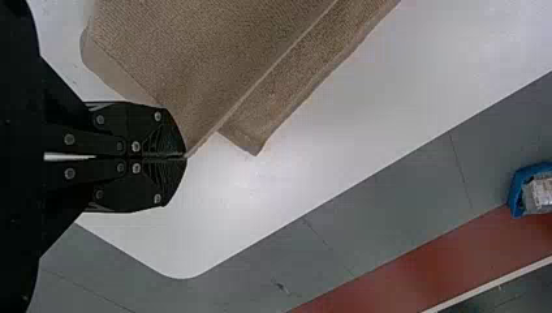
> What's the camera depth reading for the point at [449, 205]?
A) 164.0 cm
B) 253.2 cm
A) 164.0 cm
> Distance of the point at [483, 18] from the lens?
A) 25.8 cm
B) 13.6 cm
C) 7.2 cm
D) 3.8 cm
A) 25.8 cm
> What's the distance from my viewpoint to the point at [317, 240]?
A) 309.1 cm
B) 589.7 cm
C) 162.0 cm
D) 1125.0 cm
C) 162.0 cm
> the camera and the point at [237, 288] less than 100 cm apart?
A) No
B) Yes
A) No
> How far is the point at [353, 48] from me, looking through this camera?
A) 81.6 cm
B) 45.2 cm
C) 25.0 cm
C) 25.0 cm
